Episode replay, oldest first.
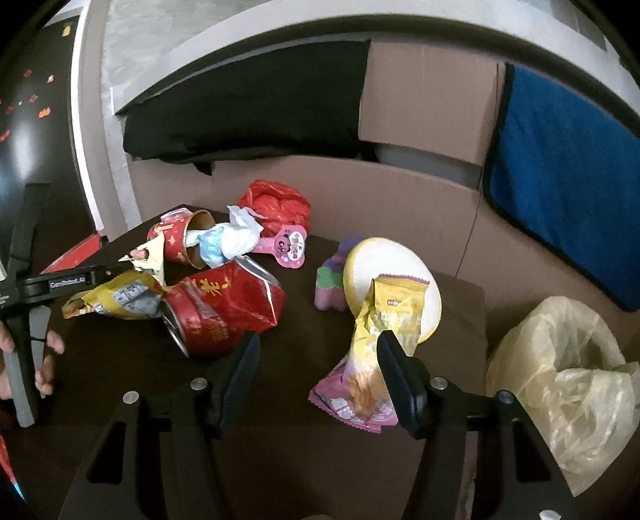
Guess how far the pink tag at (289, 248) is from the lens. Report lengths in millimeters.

289

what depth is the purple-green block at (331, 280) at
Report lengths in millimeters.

227

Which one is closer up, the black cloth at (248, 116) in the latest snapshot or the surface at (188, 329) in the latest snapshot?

surface at (188, 329) in the latest snapshot

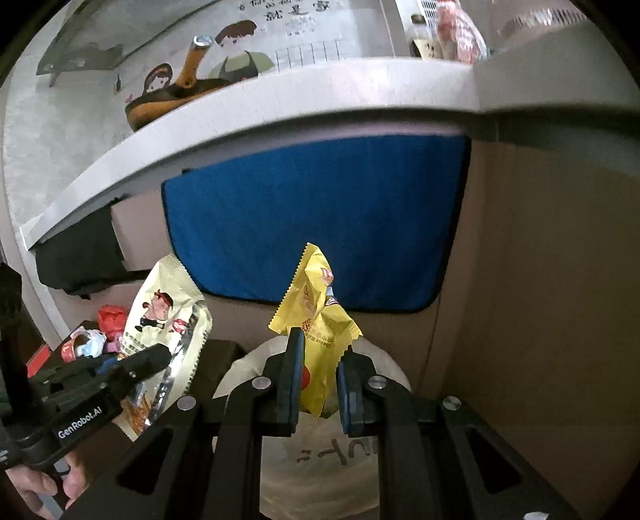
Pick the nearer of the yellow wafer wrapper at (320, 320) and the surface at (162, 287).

yellow wafer wrapper at (320, 320)

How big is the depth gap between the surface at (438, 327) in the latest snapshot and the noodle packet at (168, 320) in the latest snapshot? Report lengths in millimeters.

152

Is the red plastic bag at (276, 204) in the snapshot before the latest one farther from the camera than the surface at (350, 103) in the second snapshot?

Yes.

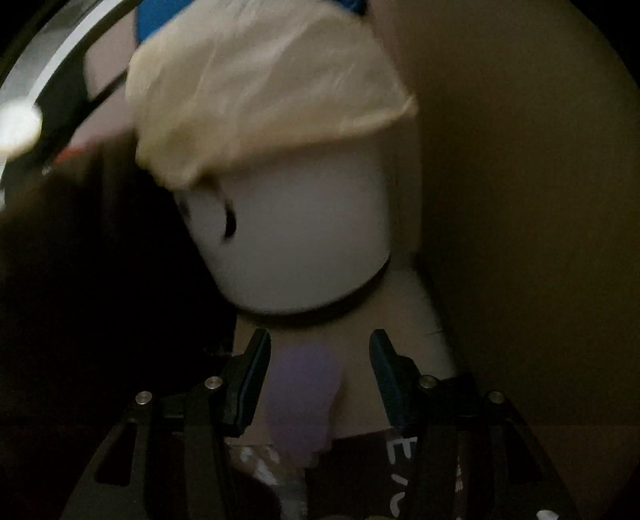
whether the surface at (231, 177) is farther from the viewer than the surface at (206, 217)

No.

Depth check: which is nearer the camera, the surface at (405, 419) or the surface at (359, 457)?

surface at (405, 419)

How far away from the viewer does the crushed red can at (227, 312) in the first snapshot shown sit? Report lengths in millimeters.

181

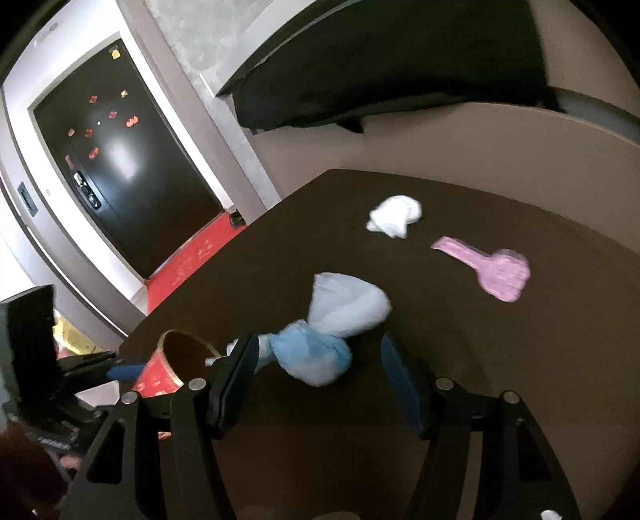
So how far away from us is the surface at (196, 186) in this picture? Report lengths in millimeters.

1867

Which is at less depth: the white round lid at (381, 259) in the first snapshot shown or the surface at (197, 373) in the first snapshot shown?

surface at (197, 373) in the first snapshot shown

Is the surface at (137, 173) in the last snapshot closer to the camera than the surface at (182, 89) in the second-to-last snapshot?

No.

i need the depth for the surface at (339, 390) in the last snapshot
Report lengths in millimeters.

162

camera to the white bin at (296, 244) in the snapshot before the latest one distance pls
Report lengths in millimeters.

176

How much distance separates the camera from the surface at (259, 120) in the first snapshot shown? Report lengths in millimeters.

281

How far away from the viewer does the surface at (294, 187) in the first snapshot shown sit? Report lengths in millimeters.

341

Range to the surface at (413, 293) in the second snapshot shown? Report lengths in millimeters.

290

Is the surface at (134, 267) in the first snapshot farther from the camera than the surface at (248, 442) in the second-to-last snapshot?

Yes.

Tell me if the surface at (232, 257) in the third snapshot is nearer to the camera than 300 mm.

Yes.

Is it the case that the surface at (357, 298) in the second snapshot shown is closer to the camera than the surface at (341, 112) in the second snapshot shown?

No.

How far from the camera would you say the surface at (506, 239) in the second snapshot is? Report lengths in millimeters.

196

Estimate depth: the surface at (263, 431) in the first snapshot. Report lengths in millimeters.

140

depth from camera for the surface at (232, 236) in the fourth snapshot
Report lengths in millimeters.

1686

